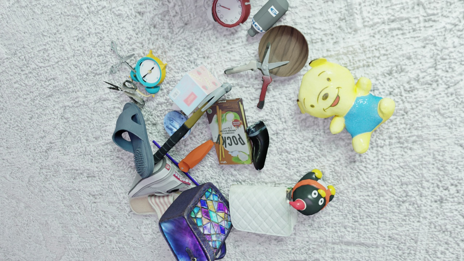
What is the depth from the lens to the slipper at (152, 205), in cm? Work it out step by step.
Edge pixels: (129, 200), (181, 193)
Real span across the view ≈ 18.2 cm
Span in the image = √((181 - 129)² + (200 - 193)²) = 52 px
Focal length ≈ 330 px
Distance = focal length × real span / span in the image = 330 × 18.2 / 52 = 115.5 cm
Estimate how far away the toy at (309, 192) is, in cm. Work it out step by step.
Edge pixels: (321, 172), (290, 205)
Real span across the view ≈ 11.9 cm
Span in the image = √((321 - 290)² + (205 - 172)²) = 45 px
Distance = focal length × real span / span in the image = 330 × 11.9 / 45 = 87.3 cm
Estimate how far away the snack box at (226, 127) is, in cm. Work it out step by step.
Edge pixels: (223, 99), (236, 164)
Real span across the view ≈ 18.5 cm
Span in the image = √((236 - 223)² + (164 - 99)²) = 66 px
Distance = focal length × real span / span in the image = 330 × 18.5 / 66 = 92.5 cm
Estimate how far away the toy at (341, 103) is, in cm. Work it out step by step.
Edge pixels: (310, 61), (388, 119)
Real span across the view ≈ 22.1 cm
Span in the image = √((388 - 310)² + (119 - 61)²) = 97 px
Distance = focal length × real span / span in the image = 330 × 22.1 / 97 = 75.2 cm
